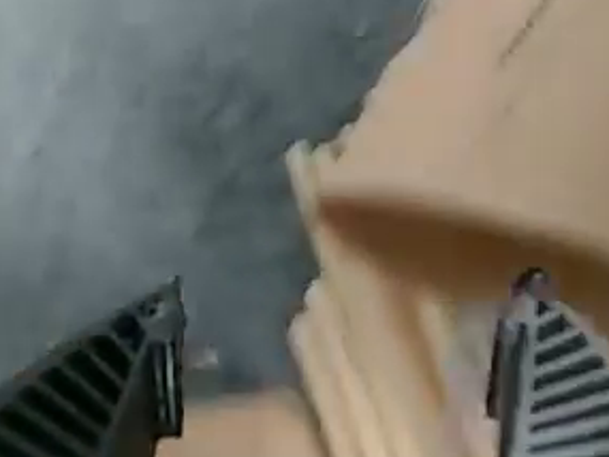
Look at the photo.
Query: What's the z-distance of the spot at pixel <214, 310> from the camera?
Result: 22.0 cm.
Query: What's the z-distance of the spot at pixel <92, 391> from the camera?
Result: 10.9 cm.
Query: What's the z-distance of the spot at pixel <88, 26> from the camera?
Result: 23.0 cm.
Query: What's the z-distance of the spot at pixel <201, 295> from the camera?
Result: 22.1 cm.
